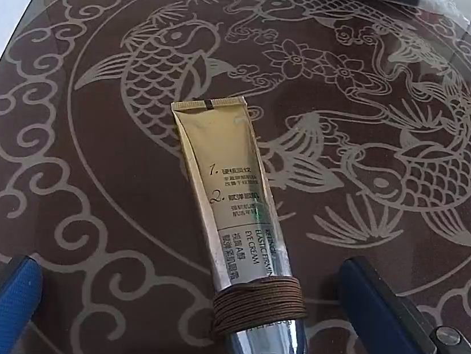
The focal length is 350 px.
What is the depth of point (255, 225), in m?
0.12
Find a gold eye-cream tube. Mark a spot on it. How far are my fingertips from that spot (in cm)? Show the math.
Where the fingertips would meet: pixel (187, 252), depth ≈ 13.1 cm
Gold eye-cream tube: pixel (239, 215), depth ≈ 12.0 cm
Ahead = object depth - fingertip depth = 12.0 - 13.1 = -1.1 cm
Right of the fingertips ≈ 1.8 cm
Down from the fingertips ≈ -1.6 cm
Distance = sqrt(ahead^2 + right^2 + down^2) = sqrt((-1.1)^2 + 1.8^2 + (-1.6)^2) = 2.6 cm
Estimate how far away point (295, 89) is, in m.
0.18
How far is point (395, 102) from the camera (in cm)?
17.7
